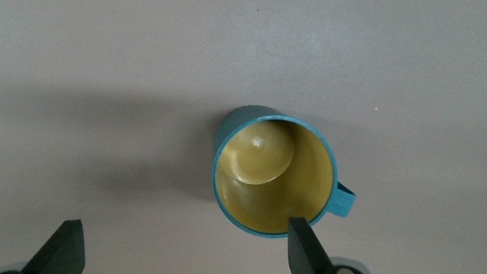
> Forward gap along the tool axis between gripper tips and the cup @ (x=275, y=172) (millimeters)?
Approx. 140 mm.
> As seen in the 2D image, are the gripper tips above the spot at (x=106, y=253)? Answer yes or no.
Yes.
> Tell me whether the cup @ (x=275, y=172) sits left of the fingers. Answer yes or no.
no
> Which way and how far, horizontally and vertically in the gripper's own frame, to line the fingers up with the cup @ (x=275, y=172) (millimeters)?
71 mm to the right, 22 mm down.
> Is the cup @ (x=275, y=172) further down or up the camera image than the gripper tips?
Up.
